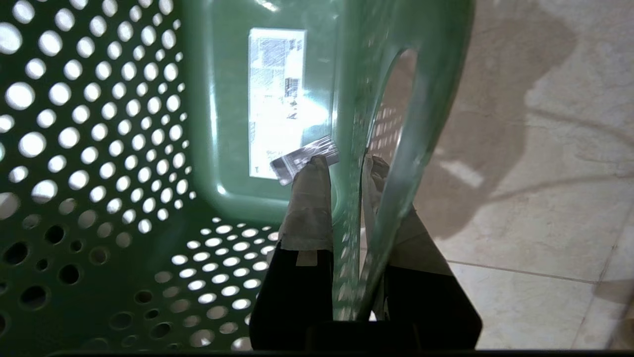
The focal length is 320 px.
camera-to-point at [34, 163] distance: 20.6 centimetres.
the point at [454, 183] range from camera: 39.3 centimetres.
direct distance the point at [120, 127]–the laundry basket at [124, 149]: 1.9 centimetres.
